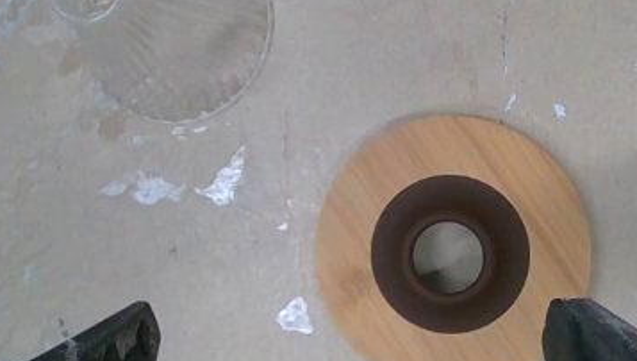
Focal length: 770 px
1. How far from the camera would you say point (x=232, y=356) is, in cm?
36.4 centimetres
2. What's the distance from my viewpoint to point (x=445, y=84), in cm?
34.0 centimetres
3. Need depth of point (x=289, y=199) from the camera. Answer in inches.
14.1 inches
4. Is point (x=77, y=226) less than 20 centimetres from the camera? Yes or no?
no
